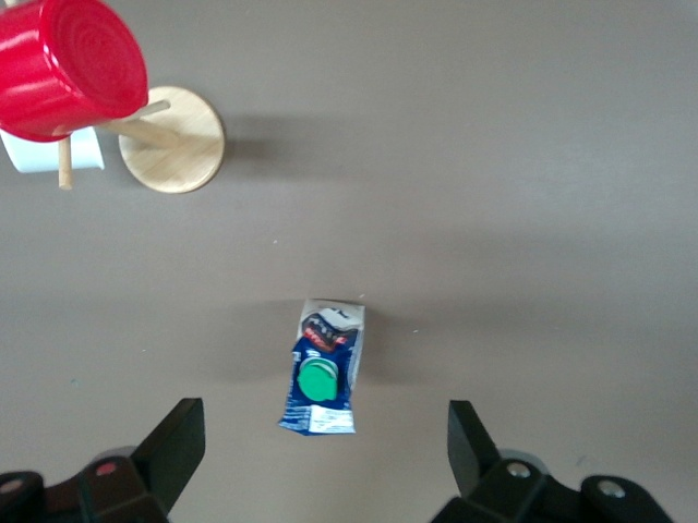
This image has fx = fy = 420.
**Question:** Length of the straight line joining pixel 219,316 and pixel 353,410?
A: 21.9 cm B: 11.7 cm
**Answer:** A: 21.9 cm

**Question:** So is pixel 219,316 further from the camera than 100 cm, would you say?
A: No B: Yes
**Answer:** A: No

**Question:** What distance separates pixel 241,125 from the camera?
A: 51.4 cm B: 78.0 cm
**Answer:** A: 51.4 cm

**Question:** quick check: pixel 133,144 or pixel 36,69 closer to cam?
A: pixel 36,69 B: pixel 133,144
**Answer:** A: pixel 36,69

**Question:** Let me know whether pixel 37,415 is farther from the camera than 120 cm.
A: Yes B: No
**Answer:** B: No

